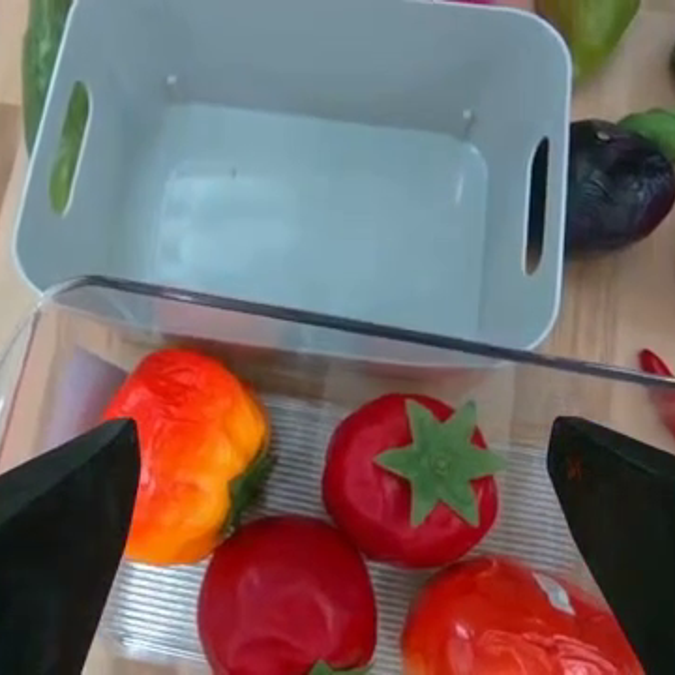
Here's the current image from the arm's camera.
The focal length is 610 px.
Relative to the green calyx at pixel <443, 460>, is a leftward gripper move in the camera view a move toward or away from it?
away from
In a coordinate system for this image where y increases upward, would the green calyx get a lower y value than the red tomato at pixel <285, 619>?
no
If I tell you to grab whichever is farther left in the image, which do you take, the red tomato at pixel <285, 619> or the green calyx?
the red tomato
